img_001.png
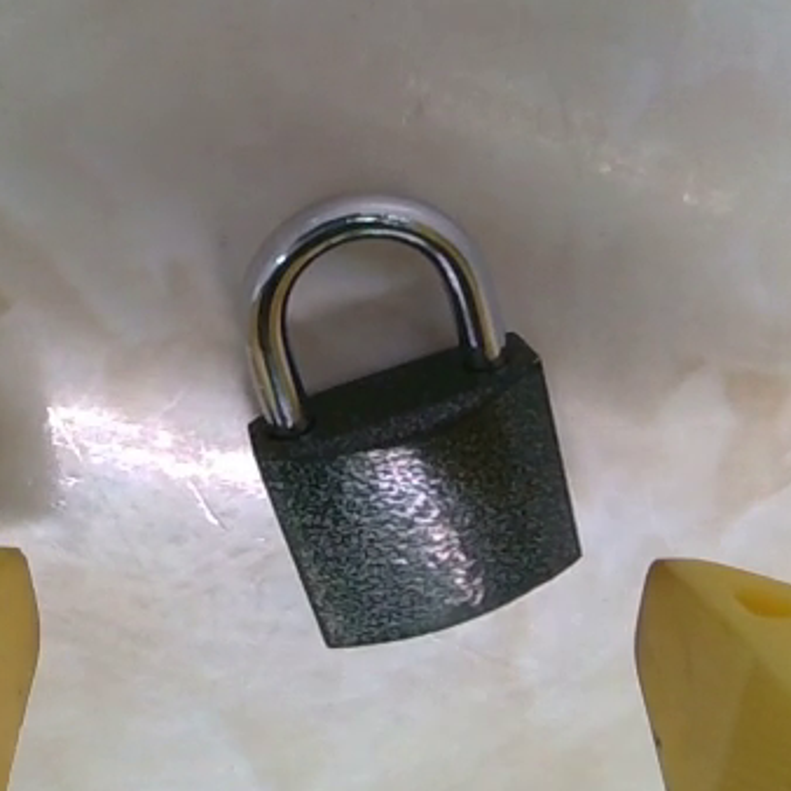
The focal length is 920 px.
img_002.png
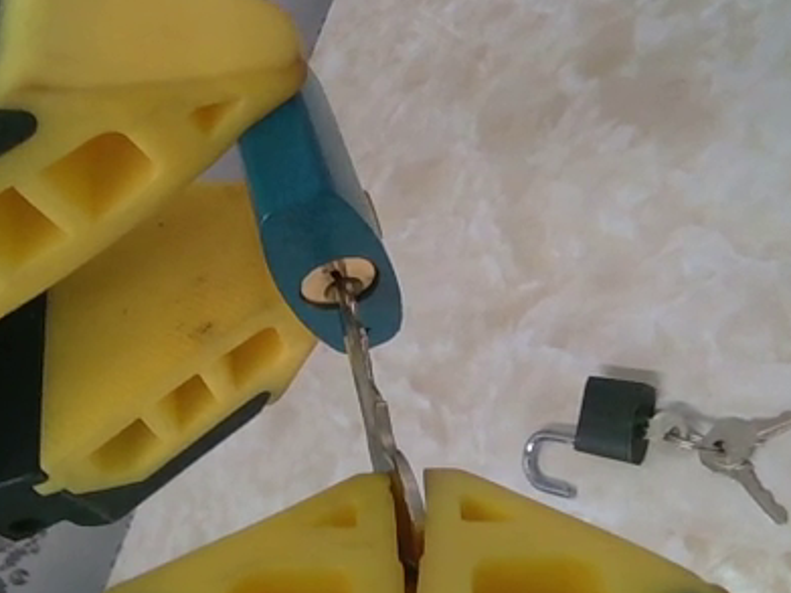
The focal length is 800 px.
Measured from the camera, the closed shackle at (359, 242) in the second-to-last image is ten centimetres away.
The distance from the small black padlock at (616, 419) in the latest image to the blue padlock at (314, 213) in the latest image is twenty-six centimetres.
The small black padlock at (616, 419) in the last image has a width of three centimetres.
